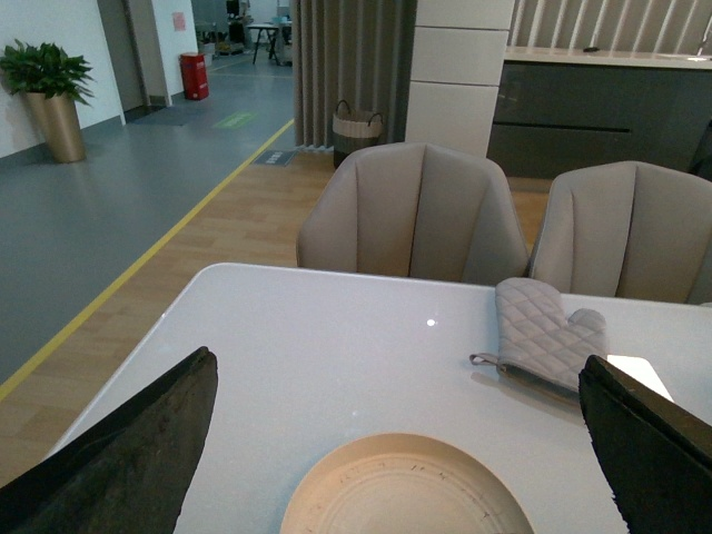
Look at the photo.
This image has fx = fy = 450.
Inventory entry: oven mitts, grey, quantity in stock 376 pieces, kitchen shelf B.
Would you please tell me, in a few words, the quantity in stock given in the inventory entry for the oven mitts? 376 pieces
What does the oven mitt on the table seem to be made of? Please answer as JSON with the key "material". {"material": "quilted fabric"}
From where this photo was taken, how far away is the plate near (406,490)? roughly 44.0 cm
Please give the horizontal and the vertical move that line up the jaws with the plate near (406,490). 4.2 cm right; 33.8 cm down
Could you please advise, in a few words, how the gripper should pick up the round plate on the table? Grasp the rim gently, keeping it level.
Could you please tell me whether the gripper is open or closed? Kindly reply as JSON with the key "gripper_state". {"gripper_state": "open"}
